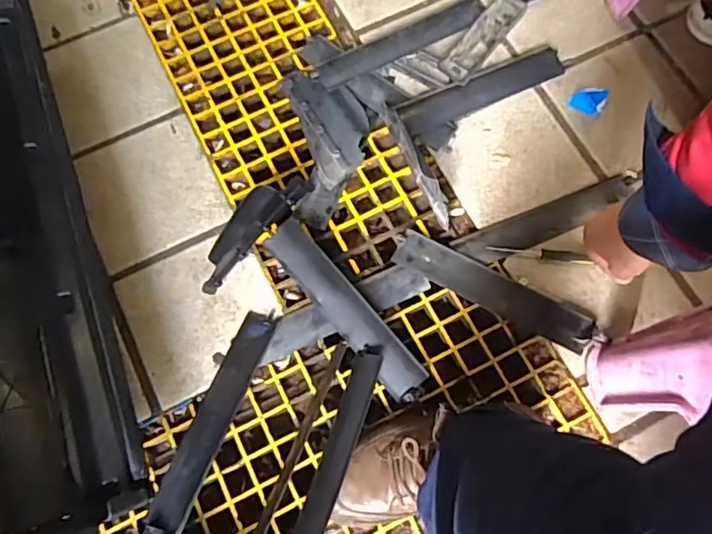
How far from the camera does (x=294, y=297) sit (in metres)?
0.807

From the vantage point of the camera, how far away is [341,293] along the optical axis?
2.482ft

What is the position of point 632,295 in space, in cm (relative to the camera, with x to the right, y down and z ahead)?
(38.3, 4.0, 78.7)

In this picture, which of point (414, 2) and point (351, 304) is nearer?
point (351, 304)

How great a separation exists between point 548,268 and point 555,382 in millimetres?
158

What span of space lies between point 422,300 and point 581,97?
412 mm

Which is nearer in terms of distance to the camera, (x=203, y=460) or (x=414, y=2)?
(x=203, y=460)

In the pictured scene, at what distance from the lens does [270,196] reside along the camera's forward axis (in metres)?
0.753

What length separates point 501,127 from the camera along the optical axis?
2.887 feet

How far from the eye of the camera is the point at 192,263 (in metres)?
0.816

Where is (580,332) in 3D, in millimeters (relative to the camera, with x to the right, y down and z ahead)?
(300, 88, 757)

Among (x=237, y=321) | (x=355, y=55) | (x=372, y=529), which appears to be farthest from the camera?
(x=355, y=55)

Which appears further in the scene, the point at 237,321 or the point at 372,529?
the point at 237,321

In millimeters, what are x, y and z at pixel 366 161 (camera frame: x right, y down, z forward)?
(15, -160, 857)

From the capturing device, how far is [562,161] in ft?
2.819

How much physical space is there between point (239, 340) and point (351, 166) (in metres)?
0.301

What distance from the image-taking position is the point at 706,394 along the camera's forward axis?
0.555 metres

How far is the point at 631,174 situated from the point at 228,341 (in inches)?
24.94

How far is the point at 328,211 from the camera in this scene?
82.3 cm

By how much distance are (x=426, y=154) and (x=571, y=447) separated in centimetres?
58.2

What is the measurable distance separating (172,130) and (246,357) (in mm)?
383

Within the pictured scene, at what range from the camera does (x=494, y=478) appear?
1.273 ft

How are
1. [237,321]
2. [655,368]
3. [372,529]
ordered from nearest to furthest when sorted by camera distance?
[655,368]
[372,529]
[237,321]
